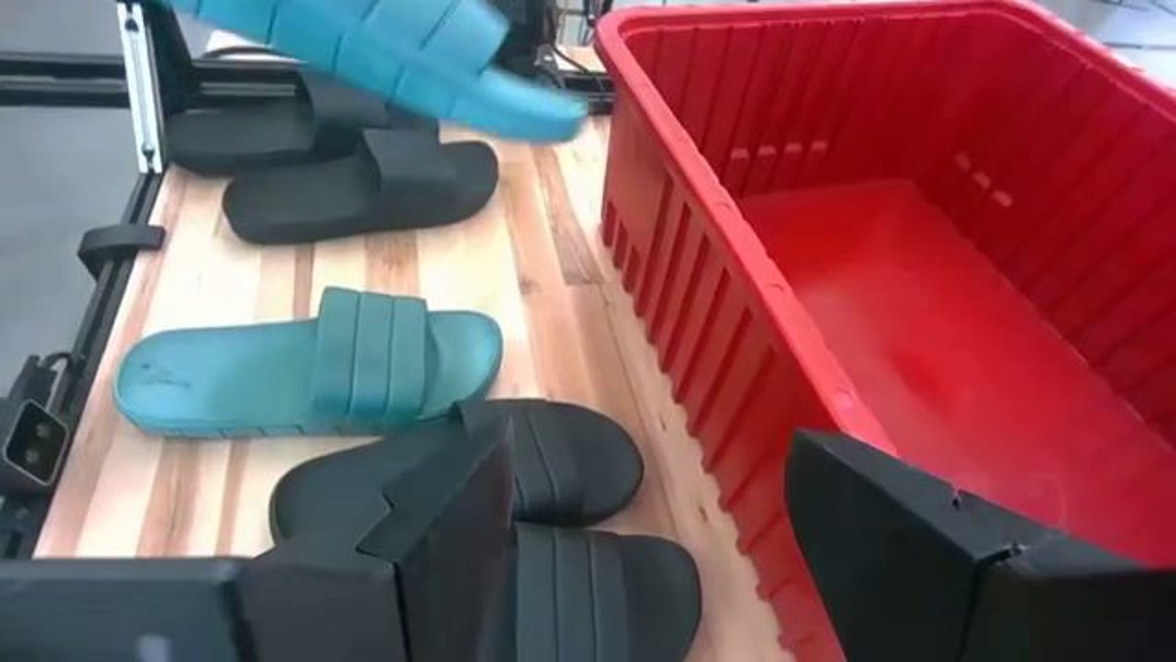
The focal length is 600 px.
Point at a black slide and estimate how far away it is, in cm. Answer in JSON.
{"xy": [410, 182], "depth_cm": 53.8}
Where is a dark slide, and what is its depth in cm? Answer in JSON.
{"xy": [577, 458], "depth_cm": 41.7}
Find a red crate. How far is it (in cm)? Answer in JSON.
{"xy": [892, 181], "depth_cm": 71.0}
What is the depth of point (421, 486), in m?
0.07
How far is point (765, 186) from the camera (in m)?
0.66
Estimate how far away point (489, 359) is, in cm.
46.0
